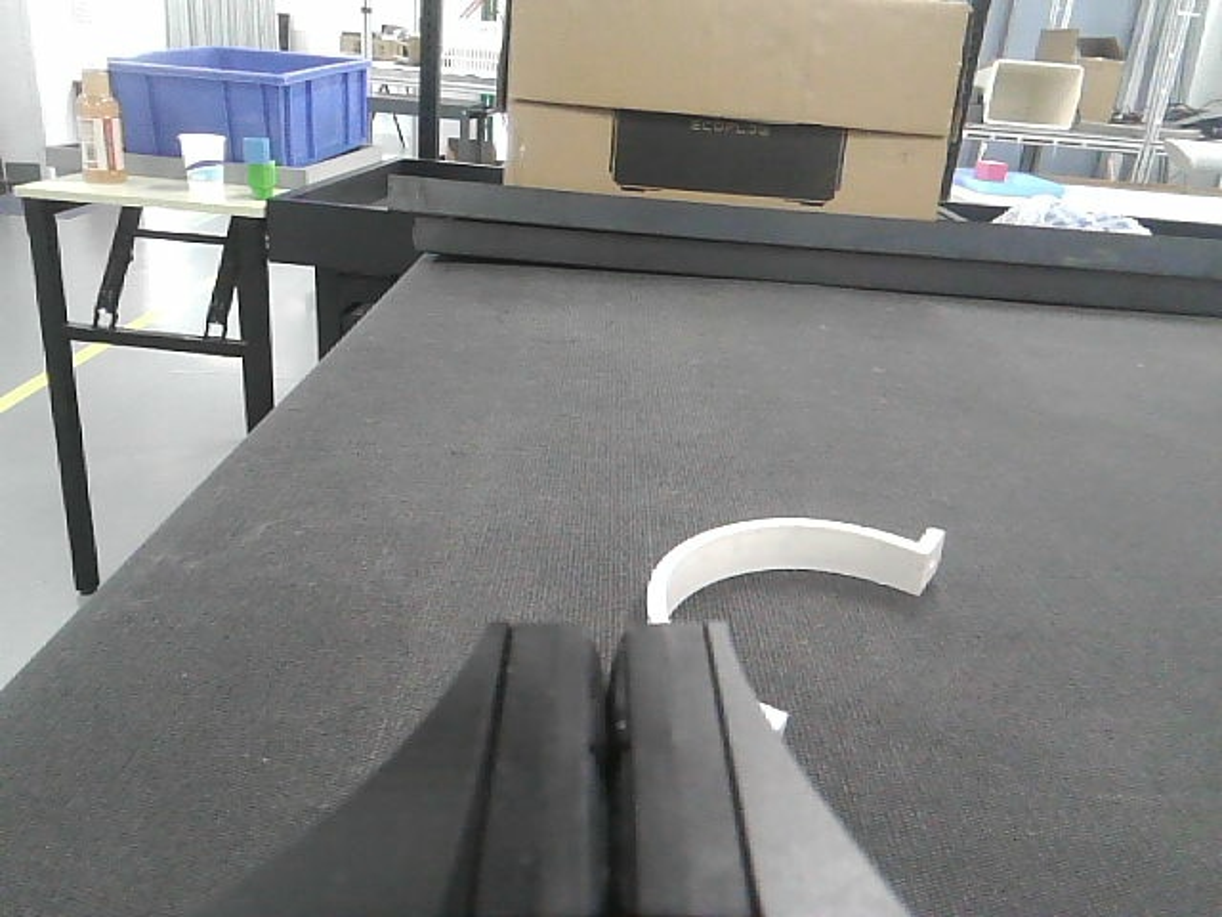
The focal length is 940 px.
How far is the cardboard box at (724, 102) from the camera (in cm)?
97.6
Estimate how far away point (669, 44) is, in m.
0.946
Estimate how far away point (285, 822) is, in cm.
28.4
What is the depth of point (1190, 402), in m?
0.727
